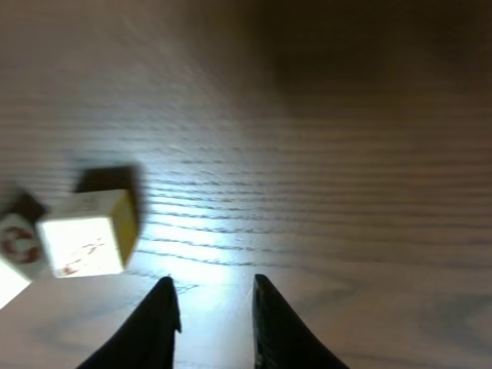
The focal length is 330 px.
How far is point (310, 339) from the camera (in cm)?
6.2
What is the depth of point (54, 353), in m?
0.210
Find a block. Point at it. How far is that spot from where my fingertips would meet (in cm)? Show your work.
Where the fingertips would meet: pixel (208, 305), depth ≈ 9.5 cm
Block: pixel (87, 227), depth ≈ 13.9 cm
Ahead = object depth − fingertip depth = 13.9 − 9.5 = 4.4 cm
Right of the fingertips ≈ -5.1 cm
Down from the fingertips ≈ -1.6 cm
Straight-line distance = √(ahead² + right² + down²) = √(4.4² + (-5.1)² + (-1.6)²) = 6.9 cm
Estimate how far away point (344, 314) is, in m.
0.186
